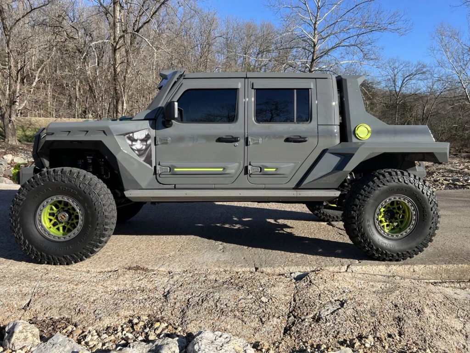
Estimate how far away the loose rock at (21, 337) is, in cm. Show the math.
Endpoints: (2, 342), (40, 342)
Real size: about 24.8 cm
Size in the image = 40 - 2 = 38 px
Focal length: about 350 px
Depth = focal length * real size / size in the image = 350 * 24.8 / 38 = 228.4 cm
